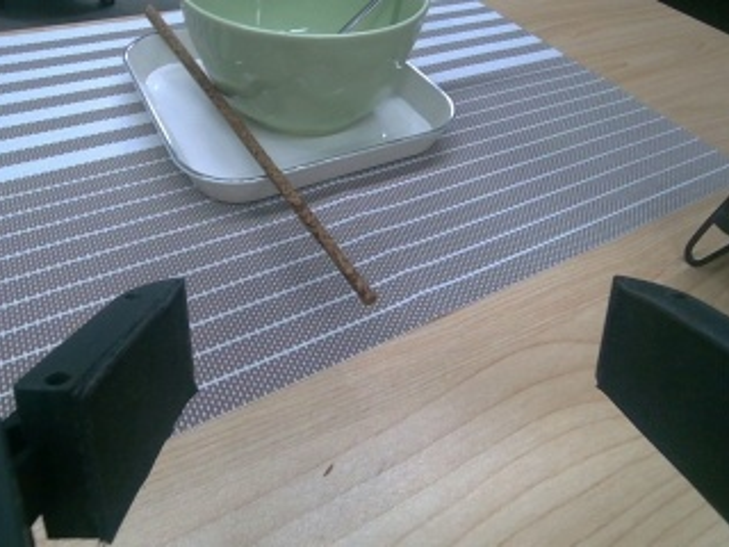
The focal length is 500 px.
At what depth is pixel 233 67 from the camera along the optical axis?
0.218m

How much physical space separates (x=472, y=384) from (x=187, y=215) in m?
0.141

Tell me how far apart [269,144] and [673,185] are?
8.69 inches

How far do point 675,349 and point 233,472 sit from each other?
0.413 feet

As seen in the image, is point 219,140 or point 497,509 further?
point 219,140

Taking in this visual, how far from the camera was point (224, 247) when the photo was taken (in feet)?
0.687

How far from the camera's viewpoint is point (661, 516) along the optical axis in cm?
15.9

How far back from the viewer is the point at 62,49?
0.980 ft

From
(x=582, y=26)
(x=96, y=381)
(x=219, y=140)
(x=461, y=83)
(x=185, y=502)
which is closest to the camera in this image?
(x=96, y=381)

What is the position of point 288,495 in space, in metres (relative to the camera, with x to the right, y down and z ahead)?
(-0.023, 0.068, 0.149)

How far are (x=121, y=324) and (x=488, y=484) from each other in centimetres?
12.9

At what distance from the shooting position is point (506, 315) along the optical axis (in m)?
0.204

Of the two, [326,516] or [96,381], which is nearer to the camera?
[96,381]

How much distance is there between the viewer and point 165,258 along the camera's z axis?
0.661 feet

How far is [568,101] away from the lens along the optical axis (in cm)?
32.3

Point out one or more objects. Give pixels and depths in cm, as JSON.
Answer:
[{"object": "green bowl", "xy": [308, 60], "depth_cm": 20.7}, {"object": "white tray", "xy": [190, 137], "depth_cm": 25.1}]

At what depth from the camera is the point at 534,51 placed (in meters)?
0.368

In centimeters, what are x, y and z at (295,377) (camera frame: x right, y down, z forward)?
(-2.5, 3.7, 17.5)
